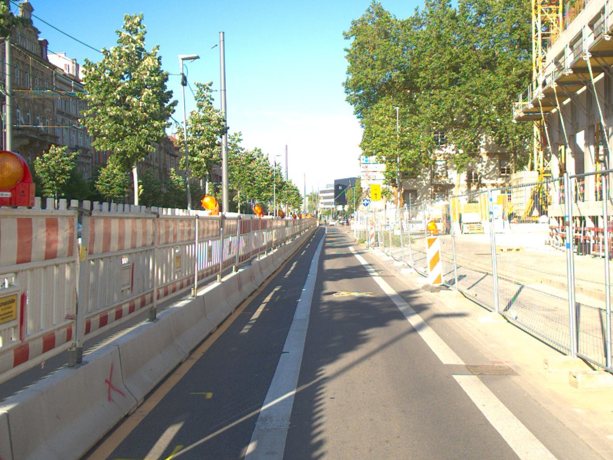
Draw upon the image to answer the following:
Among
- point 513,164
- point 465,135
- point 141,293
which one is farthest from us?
point 465,135

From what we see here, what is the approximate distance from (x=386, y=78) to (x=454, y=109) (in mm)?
10282

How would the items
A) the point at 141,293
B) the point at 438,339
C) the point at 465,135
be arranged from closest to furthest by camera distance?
1. the point at 141,293
2. the point at 438,339
3. the point at 465,135

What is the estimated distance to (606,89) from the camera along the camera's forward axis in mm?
29873

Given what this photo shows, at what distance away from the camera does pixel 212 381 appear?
22.7ft

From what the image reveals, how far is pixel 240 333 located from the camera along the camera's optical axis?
32.1 ft

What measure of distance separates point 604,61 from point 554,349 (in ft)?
70.1

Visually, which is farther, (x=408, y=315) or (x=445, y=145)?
(x=445, y=145)

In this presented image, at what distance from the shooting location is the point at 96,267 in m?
5.19

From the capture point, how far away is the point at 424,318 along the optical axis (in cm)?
1121

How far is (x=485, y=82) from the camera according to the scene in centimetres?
6173

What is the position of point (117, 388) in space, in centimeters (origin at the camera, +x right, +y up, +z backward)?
(-147, -118, -556)

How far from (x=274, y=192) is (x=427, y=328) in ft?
158

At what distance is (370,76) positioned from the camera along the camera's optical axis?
65.4 meters

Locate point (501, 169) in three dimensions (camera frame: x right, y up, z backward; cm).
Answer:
(2155, 636, -7591)

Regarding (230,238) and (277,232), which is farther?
(277,232)

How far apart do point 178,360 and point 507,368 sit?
3.50 m

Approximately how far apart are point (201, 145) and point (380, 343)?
19854mm

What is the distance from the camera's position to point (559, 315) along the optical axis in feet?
36.0

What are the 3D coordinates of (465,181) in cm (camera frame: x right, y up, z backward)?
(1749, 509, -7579)

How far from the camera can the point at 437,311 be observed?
39.7ft

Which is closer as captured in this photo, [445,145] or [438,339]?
[438,339]

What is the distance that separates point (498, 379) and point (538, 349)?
1.85m
